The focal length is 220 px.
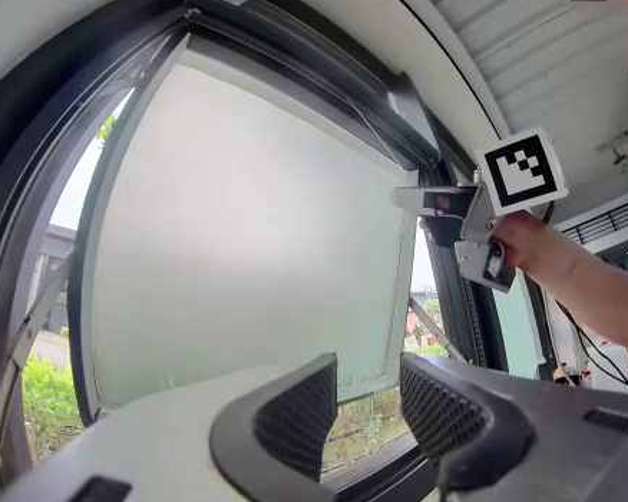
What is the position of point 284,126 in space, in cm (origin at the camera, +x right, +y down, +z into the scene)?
(-8.2, -30.1, 49.8)

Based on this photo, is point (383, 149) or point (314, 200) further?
point (383, 149)

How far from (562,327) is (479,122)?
2558 millimetres

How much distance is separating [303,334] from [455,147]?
1701 millimetres

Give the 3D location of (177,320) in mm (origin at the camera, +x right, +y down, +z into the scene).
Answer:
(-265, 129, 389)

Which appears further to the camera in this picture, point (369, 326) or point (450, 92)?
point (450, 92)

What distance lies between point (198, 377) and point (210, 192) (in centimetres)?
36.7

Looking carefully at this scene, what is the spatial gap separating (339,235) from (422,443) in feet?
1.692

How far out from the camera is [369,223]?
0.626 meters

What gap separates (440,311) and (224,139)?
727 millimetres

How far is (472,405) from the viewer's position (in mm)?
50

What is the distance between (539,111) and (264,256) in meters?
2.413

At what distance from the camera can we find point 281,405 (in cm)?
7.2

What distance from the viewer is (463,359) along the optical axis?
450 millimetres

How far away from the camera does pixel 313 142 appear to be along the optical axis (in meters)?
0.536

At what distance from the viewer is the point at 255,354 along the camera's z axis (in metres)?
0.454

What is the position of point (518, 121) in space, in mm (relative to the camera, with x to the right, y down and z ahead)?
(1728, -1197, 1189)

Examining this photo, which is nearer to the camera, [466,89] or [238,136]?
[238,136]

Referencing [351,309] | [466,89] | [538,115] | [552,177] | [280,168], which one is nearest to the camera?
[552,177]

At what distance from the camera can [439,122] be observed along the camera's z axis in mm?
1206

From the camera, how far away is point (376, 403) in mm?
560

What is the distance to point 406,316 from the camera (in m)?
0.631

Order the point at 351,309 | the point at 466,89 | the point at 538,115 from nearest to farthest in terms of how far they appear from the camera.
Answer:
the point at 351,309
the point at 466,89
the point at 538,115
